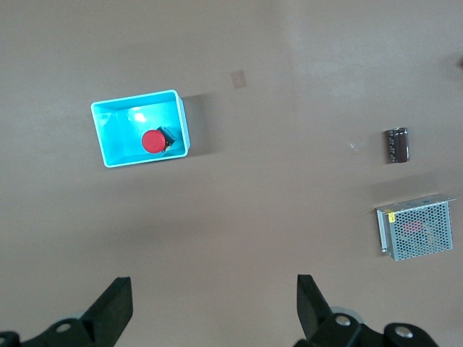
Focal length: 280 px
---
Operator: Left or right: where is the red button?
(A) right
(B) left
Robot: B
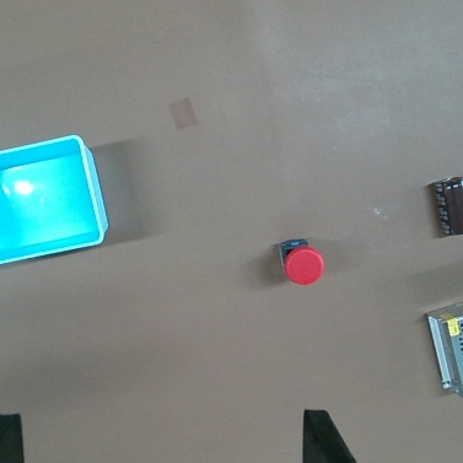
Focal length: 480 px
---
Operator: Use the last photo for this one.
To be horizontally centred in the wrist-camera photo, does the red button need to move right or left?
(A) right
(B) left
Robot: B
